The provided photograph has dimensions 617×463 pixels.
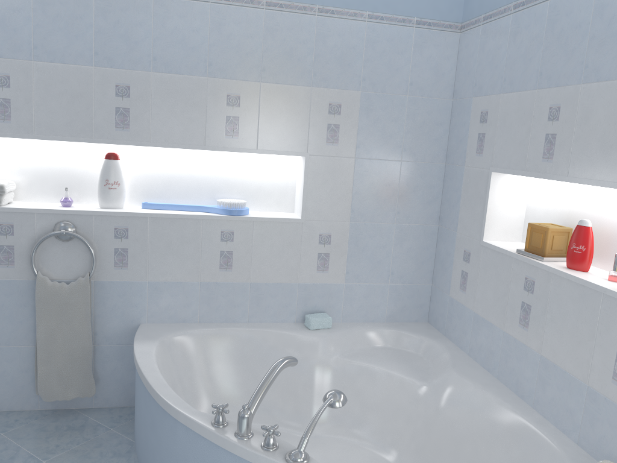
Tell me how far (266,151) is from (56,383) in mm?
1496

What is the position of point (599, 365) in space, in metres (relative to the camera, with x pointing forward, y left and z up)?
(1.74, -0.95, -0.43)

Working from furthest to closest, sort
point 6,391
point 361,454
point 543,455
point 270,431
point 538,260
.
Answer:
point 6,391 → point 361,454 → point 538,260 → point 543,455 → point 270,431

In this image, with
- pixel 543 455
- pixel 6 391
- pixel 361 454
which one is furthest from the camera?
pixel 6 391

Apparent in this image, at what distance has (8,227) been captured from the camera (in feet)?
8.10

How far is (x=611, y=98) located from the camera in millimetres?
1729

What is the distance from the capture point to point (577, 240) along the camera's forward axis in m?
1.94

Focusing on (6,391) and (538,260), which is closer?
(538,260)

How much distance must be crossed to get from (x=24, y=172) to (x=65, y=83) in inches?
20.6

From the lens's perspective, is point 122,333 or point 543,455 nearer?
point 543,455

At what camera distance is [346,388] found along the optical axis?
2599mm

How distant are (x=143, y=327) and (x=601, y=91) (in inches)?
86.1

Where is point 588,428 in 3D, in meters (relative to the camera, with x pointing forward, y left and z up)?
(1.78, -0.93, -0.66)

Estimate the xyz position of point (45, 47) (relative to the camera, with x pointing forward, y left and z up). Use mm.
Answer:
(2367, 1165, 813)

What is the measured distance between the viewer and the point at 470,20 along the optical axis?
2643mm

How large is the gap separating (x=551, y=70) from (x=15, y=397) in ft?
9.22

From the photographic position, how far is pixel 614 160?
1705mm

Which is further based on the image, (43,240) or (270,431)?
(43,240)

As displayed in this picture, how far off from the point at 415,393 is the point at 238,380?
2.84ft

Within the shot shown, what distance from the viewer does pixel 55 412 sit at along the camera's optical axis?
2641mm

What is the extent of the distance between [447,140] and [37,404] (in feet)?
8.14

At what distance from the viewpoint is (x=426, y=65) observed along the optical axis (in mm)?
2734

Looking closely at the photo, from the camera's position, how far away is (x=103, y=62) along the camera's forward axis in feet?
7.95
